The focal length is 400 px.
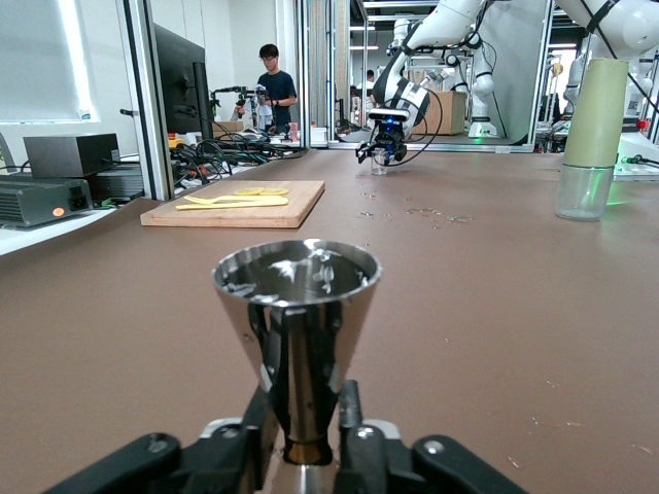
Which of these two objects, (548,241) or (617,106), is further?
(617,106)

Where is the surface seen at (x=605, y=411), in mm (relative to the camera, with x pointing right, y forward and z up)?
(152, 221, -89)

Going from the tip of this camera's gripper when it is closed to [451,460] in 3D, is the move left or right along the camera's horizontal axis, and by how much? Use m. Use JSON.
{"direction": "right", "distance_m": 0.041}

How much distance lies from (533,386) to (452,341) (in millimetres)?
63

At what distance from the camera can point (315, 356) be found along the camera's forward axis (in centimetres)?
10.5

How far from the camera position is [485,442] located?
0.201m

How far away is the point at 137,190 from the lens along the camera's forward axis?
761 mm

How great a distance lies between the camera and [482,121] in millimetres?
2928

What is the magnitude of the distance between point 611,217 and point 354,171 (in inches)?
27.01

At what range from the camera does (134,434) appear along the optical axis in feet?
0.675

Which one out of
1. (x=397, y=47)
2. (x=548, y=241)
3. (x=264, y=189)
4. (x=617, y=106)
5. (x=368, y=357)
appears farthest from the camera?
(x=397, y=47)

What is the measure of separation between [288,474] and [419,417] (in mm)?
109

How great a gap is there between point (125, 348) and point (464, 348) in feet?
0.794

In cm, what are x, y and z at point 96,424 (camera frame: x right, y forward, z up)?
(-12.7, 21.2, -9.3)

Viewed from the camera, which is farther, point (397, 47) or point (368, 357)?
point (397, 47)

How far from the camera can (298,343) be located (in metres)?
0.102

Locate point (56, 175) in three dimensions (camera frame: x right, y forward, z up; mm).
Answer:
(-481, 686, 132)

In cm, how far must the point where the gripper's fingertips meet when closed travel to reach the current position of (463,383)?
12.4

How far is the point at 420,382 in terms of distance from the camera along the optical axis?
9.71 inches

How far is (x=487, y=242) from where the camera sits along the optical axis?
1.700 ft

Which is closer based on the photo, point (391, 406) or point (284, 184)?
point (391, 406)

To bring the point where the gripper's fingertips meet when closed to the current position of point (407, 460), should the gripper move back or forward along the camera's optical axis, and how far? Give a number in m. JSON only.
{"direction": "back", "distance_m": 0.053}

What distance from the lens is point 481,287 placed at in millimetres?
382

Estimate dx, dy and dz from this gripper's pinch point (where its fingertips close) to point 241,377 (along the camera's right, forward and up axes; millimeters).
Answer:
(-48, 87, -17)

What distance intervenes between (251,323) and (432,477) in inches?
2.37

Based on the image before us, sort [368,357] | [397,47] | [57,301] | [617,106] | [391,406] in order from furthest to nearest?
1. [397,47]
2. [617,106]
3. [57,301]
4. [368,357]
5. [391,406]

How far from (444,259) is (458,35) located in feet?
2.955
